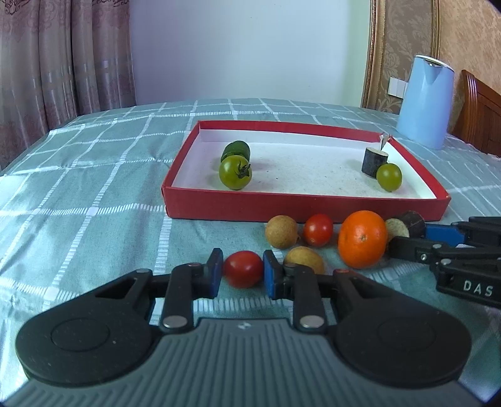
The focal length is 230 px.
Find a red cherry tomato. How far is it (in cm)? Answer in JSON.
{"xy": [243, 269], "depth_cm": 13.5}
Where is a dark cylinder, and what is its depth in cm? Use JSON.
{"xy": [374, 161], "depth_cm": 27.2}
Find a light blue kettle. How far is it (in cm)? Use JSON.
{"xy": [424, 100], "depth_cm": 41.2}
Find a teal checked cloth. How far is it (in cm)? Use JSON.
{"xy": [94, 188], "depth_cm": 24.1}
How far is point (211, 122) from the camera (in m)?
0.338
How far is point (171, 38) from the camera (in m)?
0.955
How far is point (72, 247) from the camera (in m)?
0.166
